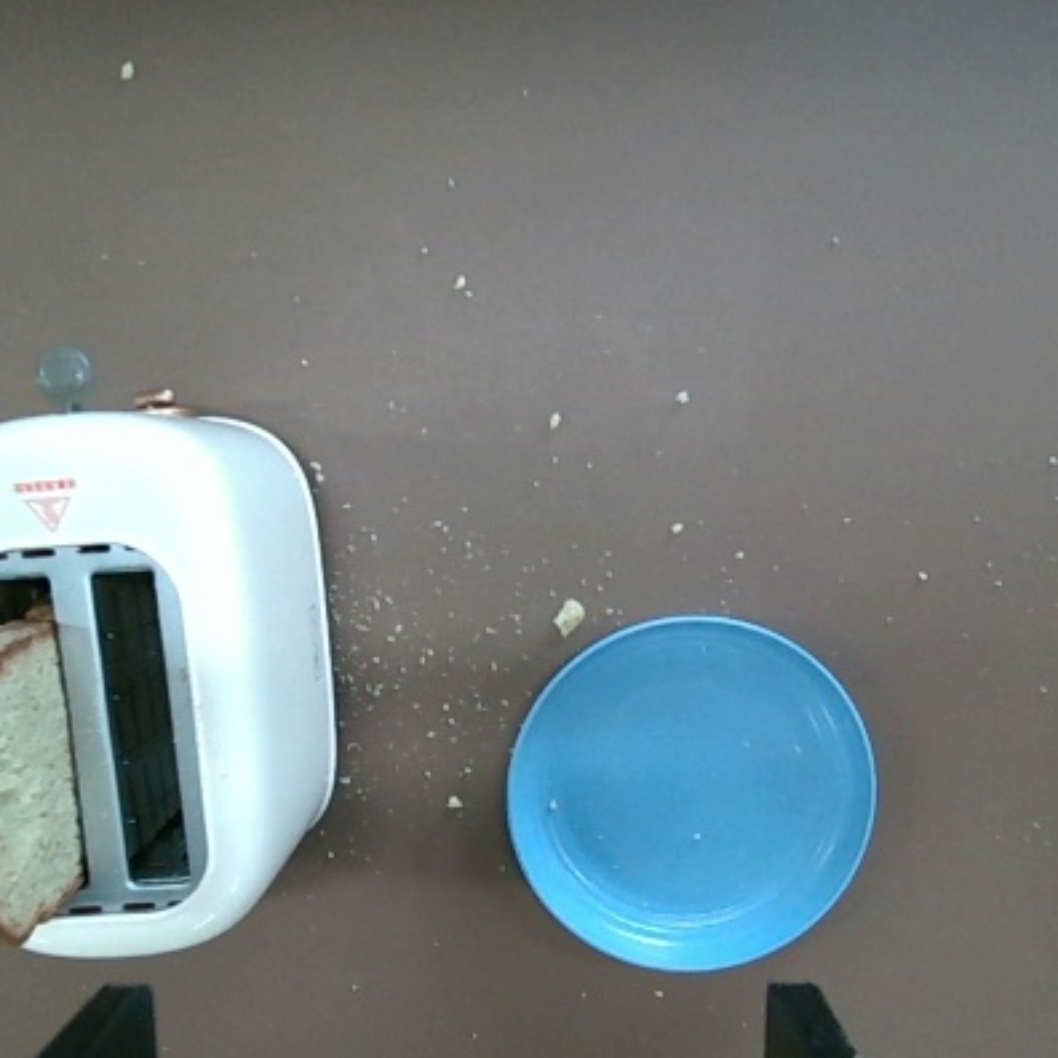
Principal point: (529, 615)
Query: Report x, y, z in inches for the toaster, relative to the camera, with axes x right, y down, z forward.
Result: (-5.5, -1.4, 15.6)
